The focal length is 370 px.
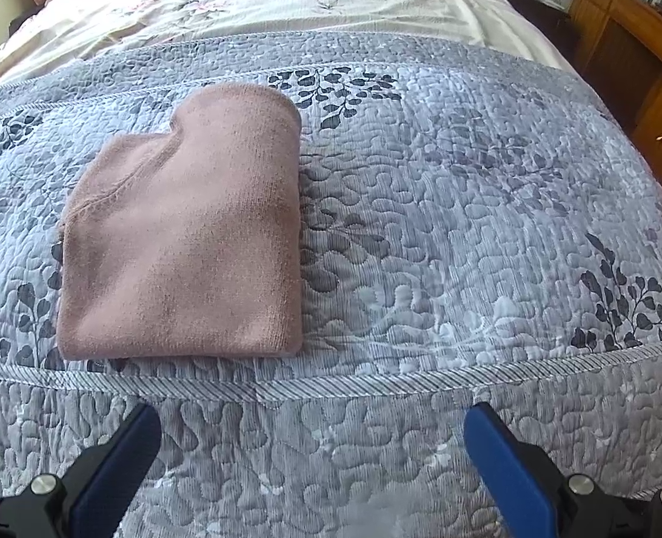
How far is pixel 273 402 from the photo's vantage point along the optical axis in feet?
0.94

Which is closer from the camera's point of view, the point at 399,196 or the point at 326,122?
the point at 399,196

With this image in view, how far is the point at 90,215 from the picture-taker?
0.29 meters

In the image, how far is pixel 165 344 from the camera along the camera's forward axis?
257 mm

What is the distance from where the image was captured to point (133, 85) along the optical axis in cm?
55.0

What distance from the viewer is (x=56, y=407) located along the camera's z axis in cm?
26.1

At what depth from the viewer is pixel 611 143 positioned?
1.586 ft

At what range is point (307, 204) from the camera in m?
0.37

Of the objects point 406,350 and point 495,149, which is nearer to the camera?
point 406,350

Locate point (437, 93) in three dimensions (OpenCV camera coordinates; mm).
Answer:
(157, -260, 491)

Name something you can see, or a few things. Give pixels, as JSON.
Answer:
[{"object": "wooden desk", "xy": [645, 29]}]

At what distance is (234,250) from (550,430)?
0.984ft

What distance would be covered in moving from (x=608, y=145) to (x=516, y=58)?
0.28m

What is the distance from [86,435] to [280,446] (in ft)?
0.58

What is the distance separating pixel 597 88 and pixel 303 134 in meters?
1.98

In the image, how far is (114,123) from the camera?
488 mm

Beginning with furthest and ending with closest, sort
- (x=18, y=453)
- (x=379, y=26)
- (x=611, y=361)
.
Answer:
(x=379, y=26) > (x=611, y=361) > (x=18, y=453)

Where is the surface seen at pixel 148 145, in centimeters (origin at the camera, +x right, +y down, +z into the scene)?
(-19.9, -14.1, 36.3)
